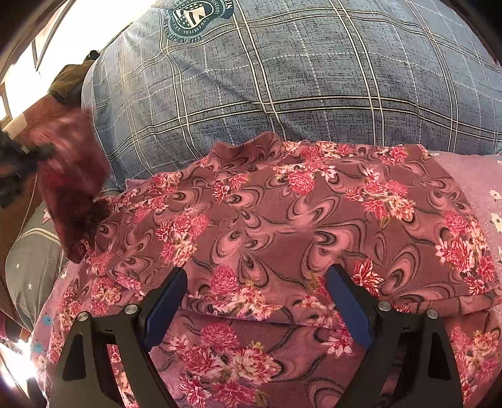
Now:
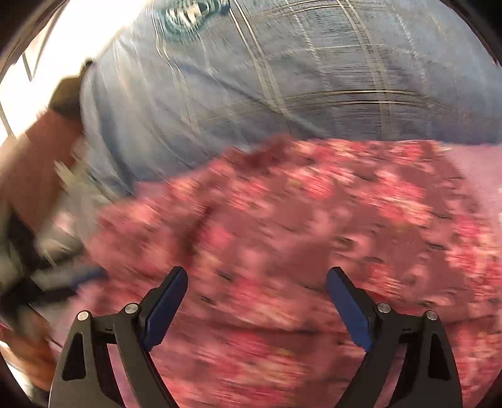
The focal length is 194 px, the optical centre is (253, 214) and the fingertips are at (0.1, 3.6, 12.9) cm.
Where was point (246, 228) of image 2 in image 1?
[227, 218]
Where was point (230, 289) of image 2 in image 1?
[209, 279]
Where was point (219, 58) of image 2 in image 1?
[218, 59]
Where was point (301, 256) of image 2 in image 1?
[281, 249]
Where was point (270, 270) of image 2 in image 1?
[248, 260]
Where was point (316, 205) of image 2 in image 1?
[300, 199]
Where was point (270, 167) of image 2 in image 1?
[257, 163]
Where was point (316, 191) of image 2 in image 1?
[300, 186]
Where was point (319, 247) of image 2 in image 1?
[301, 240]
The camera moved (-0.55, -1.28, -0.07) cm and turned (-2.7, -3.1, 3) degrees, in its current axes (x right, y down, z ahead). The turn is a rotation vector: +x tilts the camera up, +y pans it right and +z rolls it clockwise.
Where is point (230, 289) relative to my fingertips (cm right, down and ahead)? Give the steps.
Match in image 1: (209, 279)
Lens distortion: small
Corrected for the turn = (209, 279) rotated by (2.7, 3.1, -3) degrees = (224, 270)
Parallax in y = 270 - 289 = -19 px
Pixels from centre = 270 - 214 = 56 px
Depth = (focal length · move down - pixels from centre · move ahead) / parallax = (194 · (-1.28) - 56 · (-0.07)) / (-19) = (-248.32 - (-3.92)) / (-19) = -244.4 / (-19) = 12.9 cm
Right of the camera ≈ -1.6 cm
Down from the camera ≈ 5.2 cm
Offset = (right, down, depth) - fingertips = (-1.6, 5.2, 12.9) - (0.1, 3.6, 12.9) = (-1.7, 1.6, 0.0) cm
Between the fingers? maybe
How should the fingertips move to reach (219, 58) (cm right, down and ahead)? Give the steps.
Match in image 1: (218, 59)
Lens distortion: too large to triangulate
Depth ≈ 19.8 cm
Right of the camera ≈ -4.6 cm
Down from the camera ≈ -21.3 cm
Offset = (right, down, depth) - fingertips = (-4.6, -21.3, 19.8) - (0.1, 3.6, 12.9) = (-4.7, -24.9, 6.9) cm
Between the fingers? no
